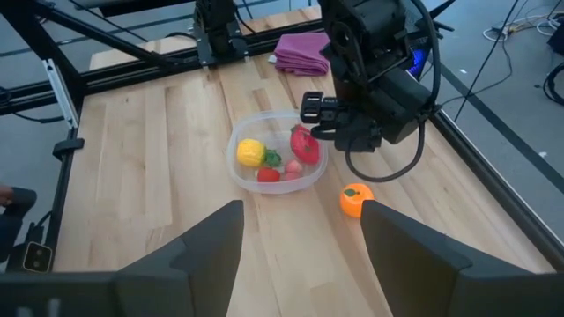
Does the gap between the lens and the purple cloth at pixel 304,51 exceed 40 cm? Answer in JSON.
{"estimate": true}
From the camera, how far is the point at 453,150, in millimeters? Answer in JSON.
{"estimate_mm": 534}
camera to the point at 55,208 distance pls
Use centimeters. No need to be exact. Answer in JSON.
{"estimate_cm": 52}
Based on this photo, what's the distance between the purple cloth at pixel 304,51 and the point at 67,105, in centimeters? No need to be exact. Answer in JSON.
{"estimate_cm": 55}
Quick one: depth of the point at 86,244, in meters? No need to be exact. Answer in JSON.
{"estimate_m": 0.47}
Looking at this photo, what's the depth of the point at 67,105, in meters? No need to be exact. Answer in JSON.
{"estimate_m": 0.63}
